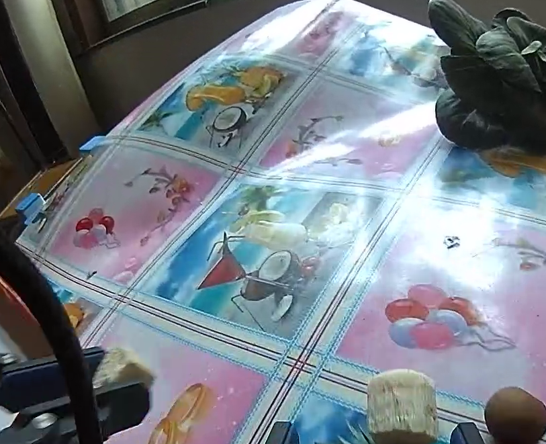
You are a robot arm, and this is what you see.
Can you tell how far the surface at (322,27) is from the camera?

453 mm.

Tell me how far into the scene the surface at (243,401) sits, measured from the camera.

181 mm.

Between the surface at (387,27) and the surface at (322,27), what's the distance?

76 mm.

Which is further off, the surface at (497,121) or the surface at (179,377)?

The surface at (497,121).

